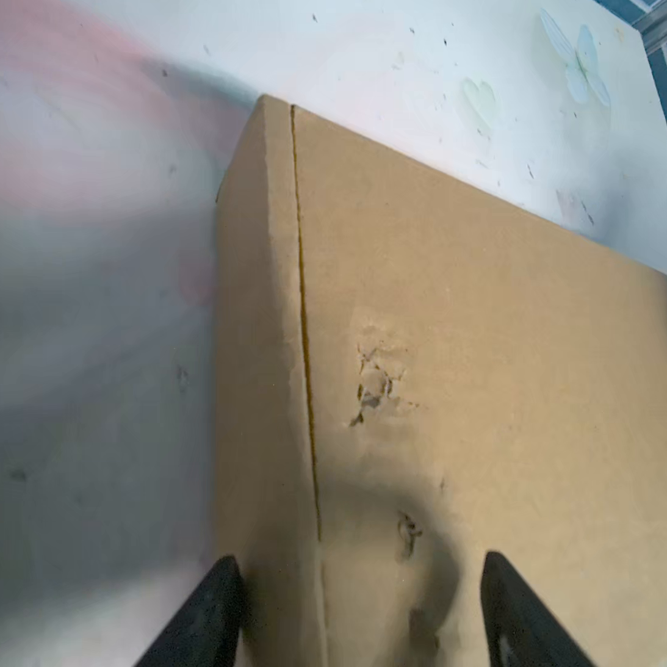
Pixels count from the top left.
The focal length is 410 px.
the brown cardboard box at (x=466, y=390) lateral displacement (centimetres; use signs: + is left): -3
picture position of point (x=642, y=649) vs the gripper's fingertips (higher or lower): lower
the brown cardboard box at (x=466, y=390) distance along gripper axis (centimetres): 4
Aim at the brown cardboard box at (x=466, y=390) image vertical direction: up
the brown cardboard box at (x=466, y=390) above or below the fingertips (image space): above
